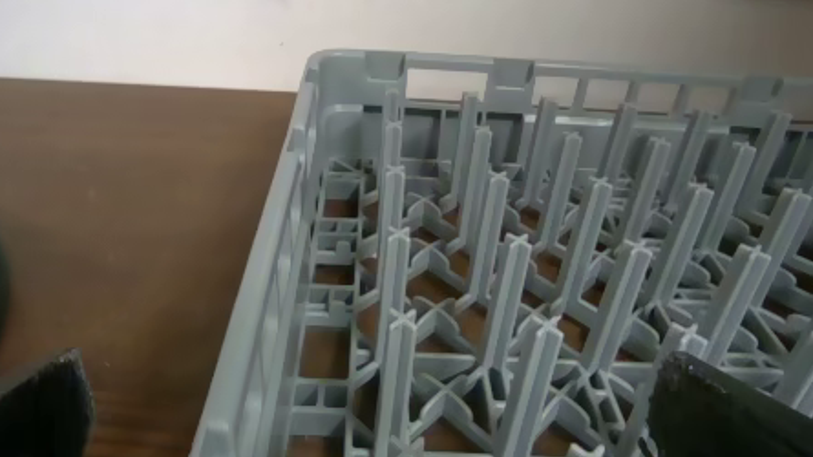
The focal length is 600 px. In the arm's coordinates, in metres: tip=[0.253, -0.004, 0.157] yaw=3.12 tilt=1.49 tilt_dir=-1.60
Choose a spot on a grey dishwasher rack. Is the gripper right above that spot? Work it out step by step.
Grey dishwasher rack: pixel (576, 295)
Going straight down, the gripper lands: below the image
Error right in the image ≈ 0.126 m
Error up in the image ≈ 0.195 m
Image right, in the arm's axes = (cos(yaw), sin(yaw)) = (cos(3.12), sin(3.12)) = (-1.000, 0.022)
Image up, in the arm's axes = (-sin(yaw), cos(yaw)) = (-0.022, -1.000)
Move = error right · image right + error up · image up = 0.126 · (-1.000, 0.022) + 0.195 · (-0.022, -1.000) = (-0.130, -0.192) m
New position = tip + move = (0.253, -0.004) + (-0.130, -0.192) = (0.123, -0.196) m
Length of the move = √((-0.130)² + (-0.192)²) = 0.232 m
Lined up (within 0.02 m)? 0.232 ≥ 0.02, so no
